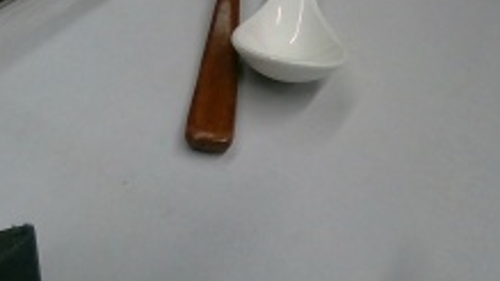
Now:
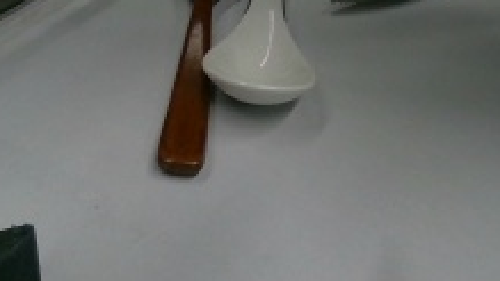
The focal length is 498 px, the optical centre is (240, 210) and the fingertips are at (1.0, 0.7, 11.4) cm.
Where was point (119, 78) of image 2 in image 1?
[146, 54]
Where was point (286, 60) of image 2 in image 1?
[316, 37]
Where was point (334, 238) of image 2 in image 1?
[363, 220]
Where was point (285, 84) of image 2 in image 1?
[316, 61]
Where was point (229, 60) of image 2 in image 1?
[258, 36]
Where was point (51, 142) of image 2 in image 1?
[77, 117]
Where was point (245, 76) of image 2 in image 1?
[275, 52]
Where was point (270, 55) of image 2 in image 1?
[300, 32]
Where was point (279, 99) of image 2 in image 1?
[310, 76]
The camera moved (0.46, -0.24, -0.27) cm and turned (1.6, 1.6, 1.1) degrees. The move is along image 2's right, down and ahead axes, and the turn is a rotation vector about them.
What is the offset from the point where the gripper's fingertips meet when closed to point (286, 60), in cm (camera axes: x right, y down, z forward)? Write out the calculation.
Same point in image 1: (316, 37)
Lens distortion: small
With the camera's turn undone = (316, 37) rotated by (-1.6, -1.6, -1.1) degrees = (298, 52)
Parallax in x = 298 - 286 = 12 px
Pixels from centre = 298 - 240 = 58 px
Depth = (focal length · move right - pixels from centre · move ahead) / parallax = (498 · 0.46 - 58 · (-0.27)) / 12 = (229.08 - (-15.66)) / 12 = 244.74 / 12 = 20.4 cm
Right of the camera = (x - centre x) · depth / focal length = (286 - 240) · 20.4 / 498 = 1.9 cm
Down from the camera = (y - centre y) · depth / focal length = (60 - 210) · 20.4 / 498 = -6.1 cm
Offset = (right, down, depth) - fingertips = (1.9, -6.1, 20.4) - (1.0, 0.7, 11.4) = (0.9, -6.8, 9.0) cm
Is that point where the fingertips would close? no
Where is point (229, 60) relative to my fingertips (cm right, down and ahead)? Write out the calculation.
Same point in image 1: (258, 36)
Lens distortion: small
With the camera's turn undone = (258, 36) rotated by (-1.6, -1.6, -1.1) degrees = (241, 51)
Parallax in x = 241 - 229 = 12 px
Pixels from centre = 241 - 240 = 1 px
Depth = (focal length · move right - pixels from centre · move ahead) / parallax = (498 · 0.46 - 1 · (-0.27)) / 12 = (229.08 - (-0.27)) / 12 = 229.35 / 12 = 19.1 cm
Right of the camera = (x - centre x) · depth / focal length = (229 - 240) · 19.1 / 498 = -0.4 cm
Down from the camera = (y - centre y) · depth / focal length = (60 - 210) · 19.1 / 498 = -5.8 cm
Offset = (right, down, depth) - fingertips = (-0.4, -5.8, 19.1) - (1.0, 0.7, 11.4) = (-1.4, -6.5, 7.7) cm
Is that point where the fingertips would close? no
